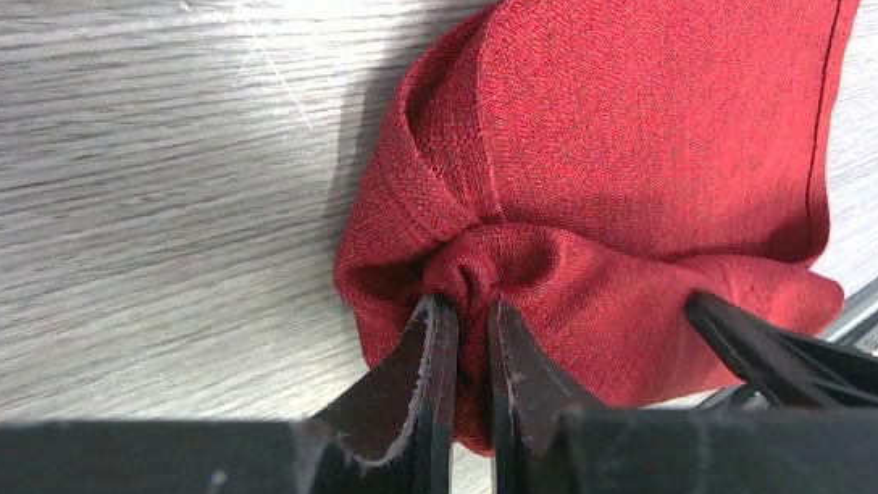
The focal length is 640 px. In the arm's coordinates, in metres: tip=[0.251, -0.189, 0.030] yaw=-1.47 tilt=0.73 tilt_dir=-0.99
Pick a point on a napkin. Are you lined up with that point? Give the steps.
Napkin: pixel (660, 117)
Going straight down, the gripper lands at: (427, 276)
Gap right in the image ~ 0.083 m
Gap up in the image ~ 0.024 m
Image right, in the arm's axes = (cos(yaw), sin(yaw)) = (cos(-1.47), sin(-1.47)) = (0.101, -0.995)
Image up, in the arm's axes = (-sin(yaw), cos(yaw)) = (0.995, 0.101)
Move = gap right * image right + gap up * image up = 0.083 * (0.101, -0.995) + 0.024 * (0.995, 0.101) = (0.032, -0.080) m
New position = tip + move = (0.251, -0.189) + (0.032, -0.080) = (0.283, -0.269) m
Distance to move = sqrt(0.032**2 + (-0.080)**2) = 0.086 m
Lined up (within 0.02 m)? 0.086 >= 0.02, so no
